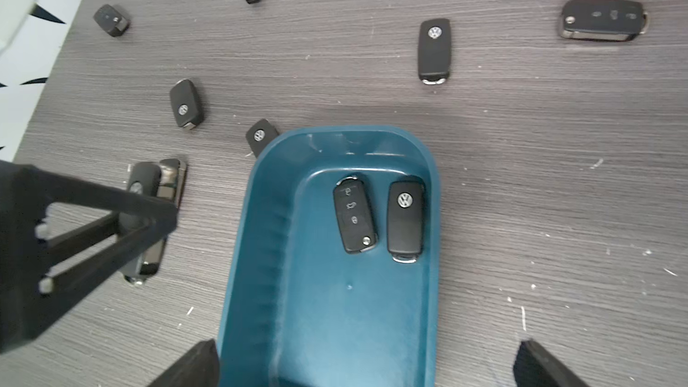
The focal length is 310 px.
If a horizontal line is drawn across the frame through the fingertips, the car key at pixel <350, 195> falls above it.
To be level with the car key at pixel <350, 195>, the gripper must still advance 19.3 centimetres.
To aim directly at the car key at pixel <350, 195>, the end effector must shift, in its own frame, down.
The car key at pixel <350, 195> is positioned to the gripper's left.
